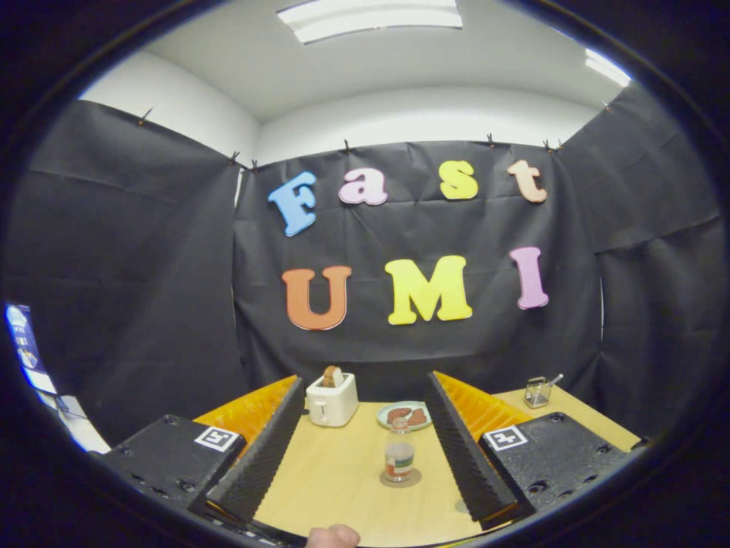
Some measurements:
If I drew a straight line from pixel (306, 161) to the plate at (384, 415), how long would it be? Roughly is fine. Looks like 149 cm.
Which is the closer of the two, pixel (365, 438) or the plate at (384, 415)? Going with pixel (365, 438).
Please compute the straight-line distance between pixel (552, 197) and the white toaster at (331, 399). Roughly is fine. Close to 148 cm.
